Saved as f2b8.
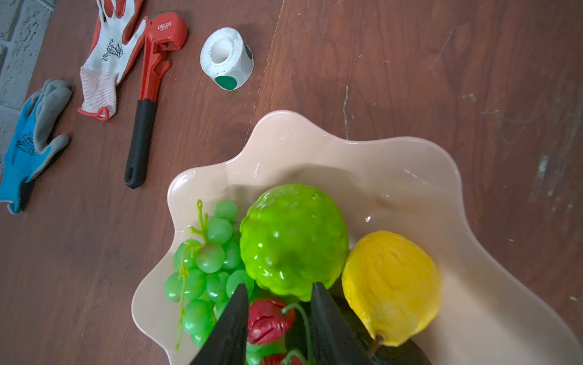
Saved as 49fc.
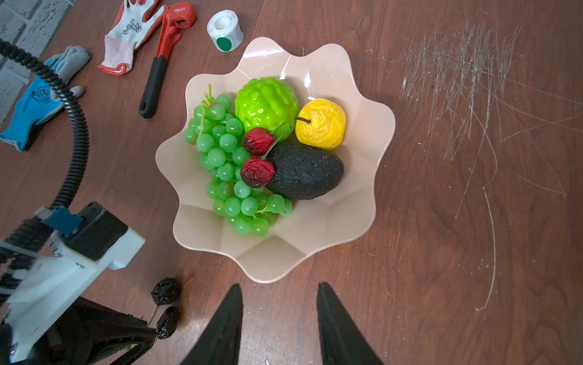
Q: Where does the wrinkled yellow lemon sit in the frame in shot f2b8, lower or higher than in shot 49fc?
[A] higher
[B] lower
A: B
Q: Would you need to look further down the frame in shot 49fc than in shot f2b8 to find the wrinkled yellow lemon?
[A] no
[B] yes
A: A
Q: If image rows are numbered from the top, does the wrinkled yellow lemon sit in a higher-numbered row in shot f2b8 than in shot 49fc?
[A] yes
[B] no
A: A
